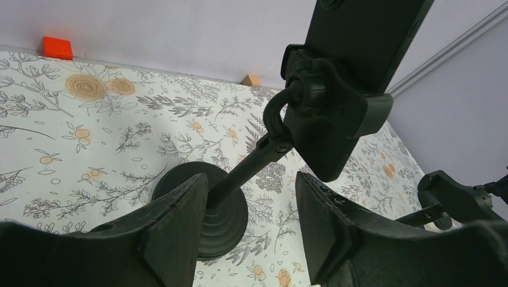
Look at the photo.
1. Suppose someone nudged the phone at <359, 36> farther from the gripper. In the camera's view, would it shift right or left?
Right.
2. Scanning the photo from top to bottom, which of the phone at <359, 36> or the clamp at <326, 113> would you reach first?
The phone.
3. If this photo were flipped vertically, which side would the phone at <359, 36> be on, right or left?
Right.
